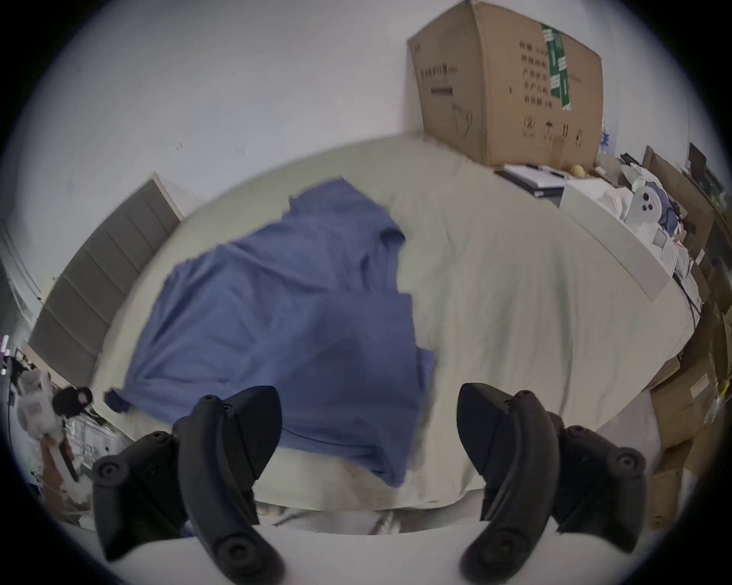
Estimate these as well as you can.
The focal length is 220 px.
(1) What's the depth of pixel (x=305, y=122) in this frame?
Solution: 80.5 cm
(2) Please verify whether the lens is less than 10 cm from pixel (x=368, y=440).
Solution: no
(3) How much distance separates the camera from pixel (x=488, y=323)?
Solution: 21.0 cm
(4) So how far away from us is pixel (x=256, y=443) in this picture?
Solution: 7.1 cm
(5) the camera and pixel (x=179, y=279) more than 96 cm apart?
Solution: no
